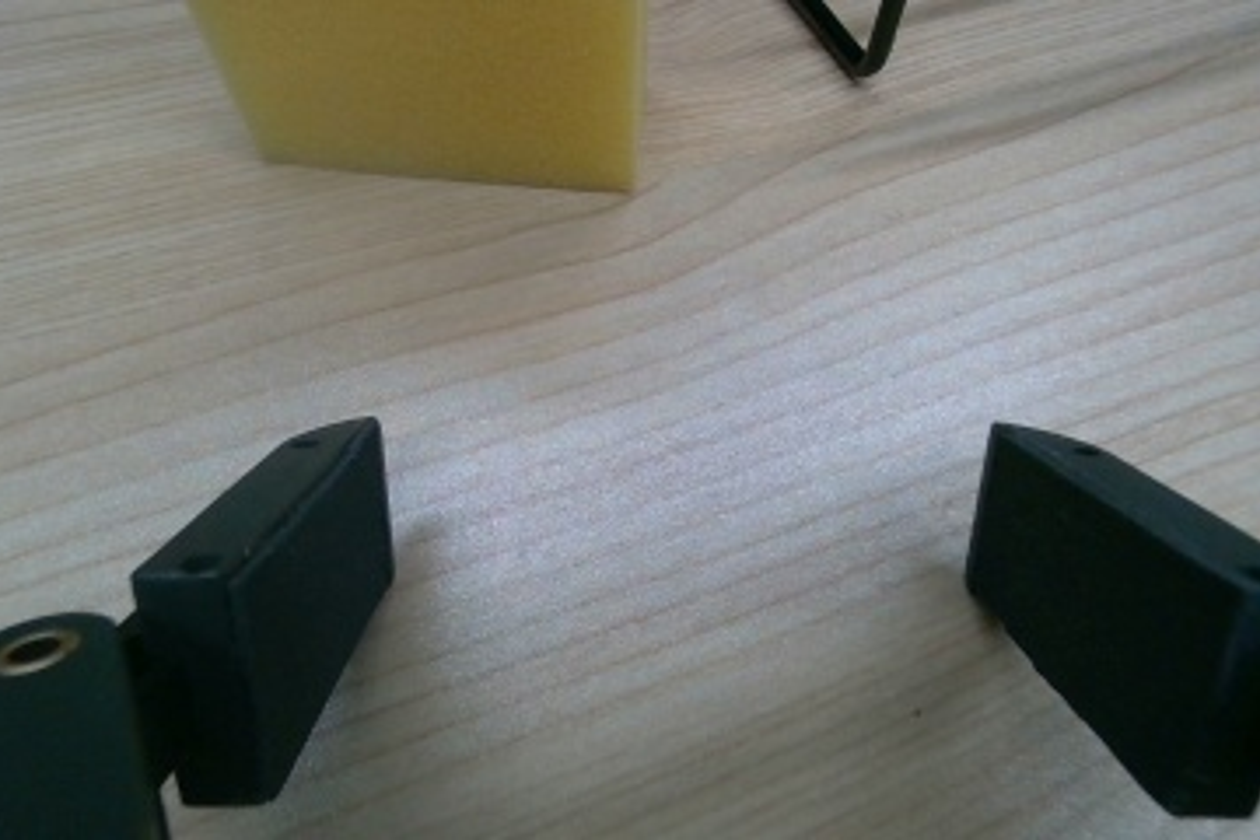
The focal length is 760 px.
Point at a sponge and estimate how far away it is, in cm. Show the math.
Pixel: (435, 89)
Edges: (236, 96), (642, 96)
Apparent size = 642 - 236 = 406 px
Real size ≈ 6.8 cm
Depth = focal length * real size / apparent size = 760 * 6.8 / 406 = 12.7 cm
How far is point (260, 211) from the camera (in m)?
0.133
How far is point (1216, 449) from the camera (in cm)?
11.2
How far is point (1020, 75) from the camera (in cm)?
15.2
